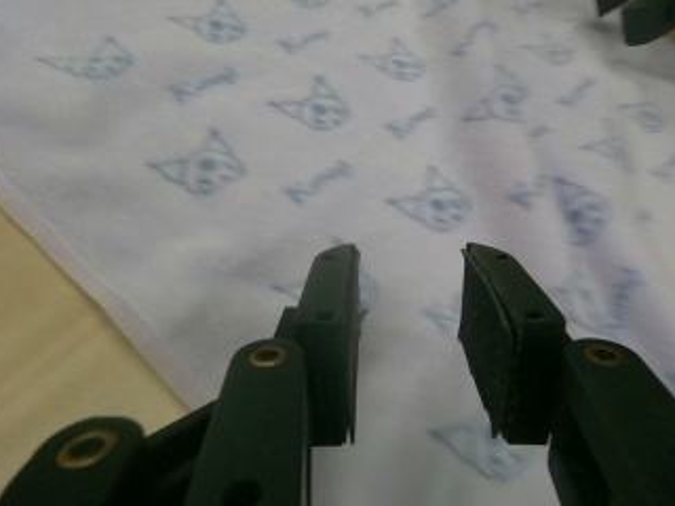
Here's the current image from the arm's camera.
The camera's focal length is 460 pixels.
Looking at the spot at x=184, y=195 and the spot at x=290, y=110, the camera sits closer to the spot at x=184, y=195.
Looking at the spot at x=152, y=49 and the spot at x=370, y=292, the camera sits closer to the spot at x=370, y=292.
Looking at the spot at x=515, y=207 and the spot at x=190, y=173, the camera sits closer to the spot at x=190, y=173.
